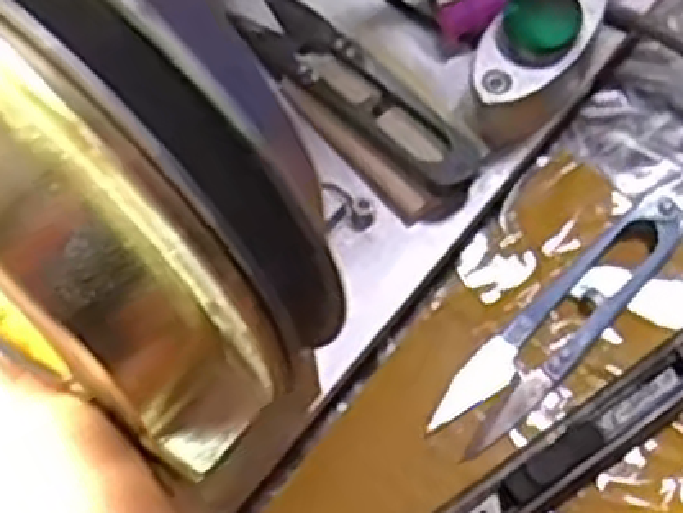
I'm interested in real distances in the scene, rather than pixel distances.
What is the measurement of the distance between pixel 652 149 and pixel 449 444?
0.400 feet

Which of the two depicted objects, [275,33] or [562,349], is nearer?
[562,349]

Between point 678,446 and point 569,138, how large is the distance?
109 mm

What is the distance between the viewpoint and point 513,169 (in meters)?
0.361

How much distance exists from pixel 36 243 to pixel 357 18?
24.1 centimetres

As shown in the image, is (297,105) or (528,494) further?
(297,105)

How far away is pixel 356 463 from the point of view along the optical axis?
0.342 metres

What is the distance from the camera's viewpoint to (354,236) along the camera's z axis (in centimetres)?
35.3

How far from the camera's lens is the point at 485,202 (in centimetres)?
35.6

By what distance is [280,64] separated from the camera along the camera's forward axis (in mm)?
379

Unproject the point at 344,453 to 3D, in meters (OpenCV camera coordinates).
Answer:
(0.001, 0.058, 0.345)

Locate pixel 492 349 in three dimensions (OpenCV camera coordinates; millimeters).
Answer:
(45, 28, 351)

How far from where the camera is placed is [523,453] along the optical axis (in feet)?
1.064

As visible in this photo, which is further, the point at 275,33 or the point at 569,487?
the point at 275,33

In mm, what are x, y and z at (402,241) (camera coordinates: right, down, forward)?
(18, -4, 352)

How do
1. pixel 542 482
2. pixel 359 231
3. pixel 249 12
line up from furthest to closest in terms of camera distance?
pixel 249 12, pixel 359 231, pixel 542 482

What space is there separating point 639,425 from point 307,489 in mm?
98

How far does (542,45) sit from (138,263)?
0.695ft

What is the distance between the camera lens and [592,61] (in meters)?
0.378

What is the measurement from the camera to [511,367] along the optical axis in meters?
0.347

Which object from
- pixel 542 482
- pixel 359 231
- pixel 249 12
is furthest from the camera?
pixel 249 12

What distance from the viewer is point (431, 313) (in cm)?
36.3
